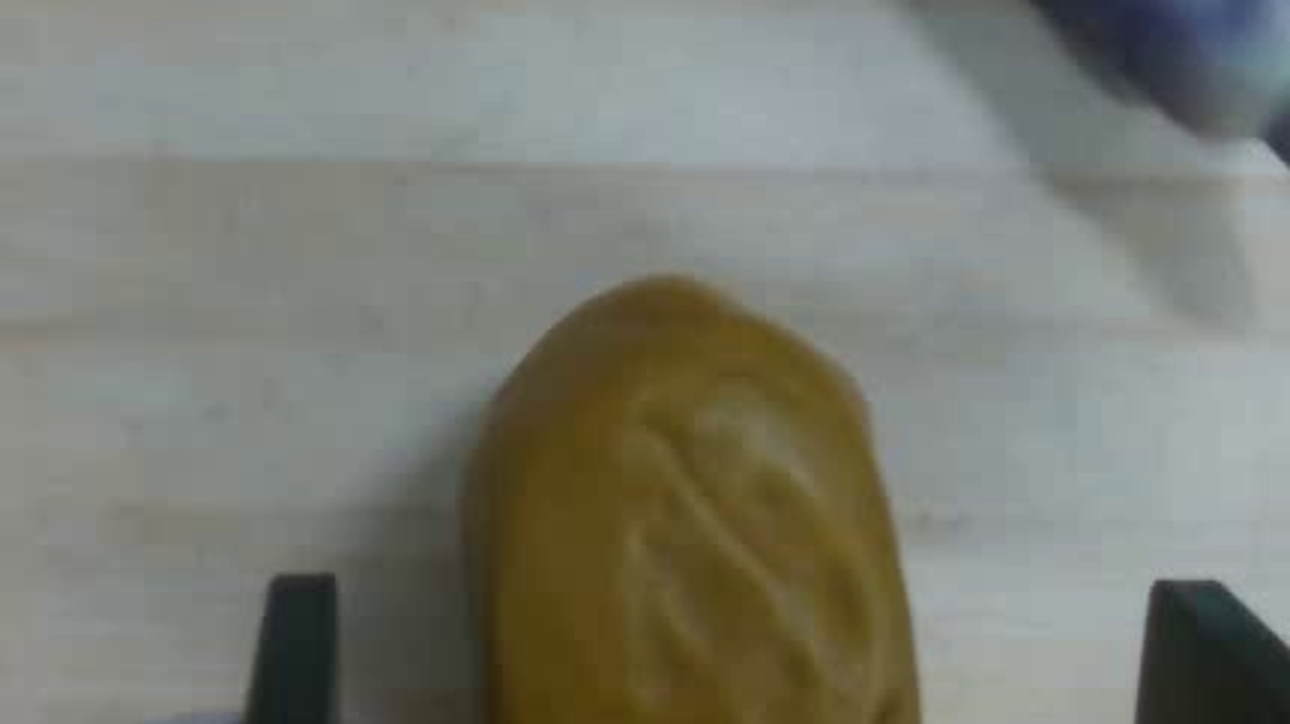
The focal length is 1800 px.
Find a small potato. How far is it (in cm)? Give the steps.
Pixel: (701, 608)
Opposite edges: (479, 620), (902, 583)
Size in pixels = √((902 − 479)² + (620 − 583)²) = 425 px
True size ≈ 4.5 cm
Depth = focal length × true size ÷ size in pixels = 1800 × 4.5 ÷ 425 = 19.1 cm
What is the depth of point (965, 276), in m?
0.250
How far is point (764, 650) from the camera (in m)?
0.183
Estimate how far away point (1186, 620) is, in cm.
16.1
